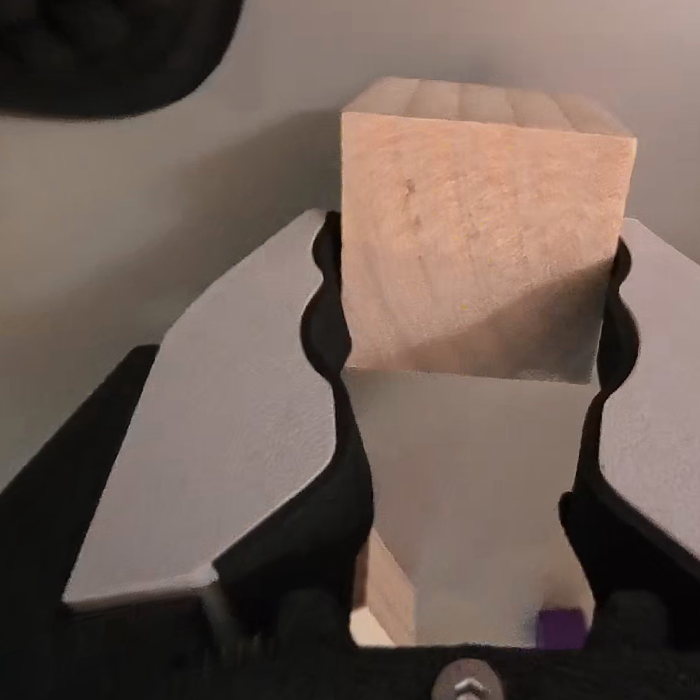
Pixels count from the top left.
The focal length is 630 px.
What distance is there between the large pale wooden cube at pixel <479, 232> and the spot at <109, 351>, in metres? Format: JSON
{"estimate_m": 0.161}
Which has more distance from the camera: the large pale wooden cube at pixel <479, 232> or the spot at <156, 247>? Format: JSON
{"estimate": "spot at <156, 247>"}
Give the depth of the spot at <109, 351> relative to the camera. In metres, please. Format: JSON
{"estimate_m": 0.232}
If you measured straight from the spot at <584, 400> to the spot at <51, 591> with a ruler, what would you get, in metres? Format: JSON
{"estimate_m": 0.197}
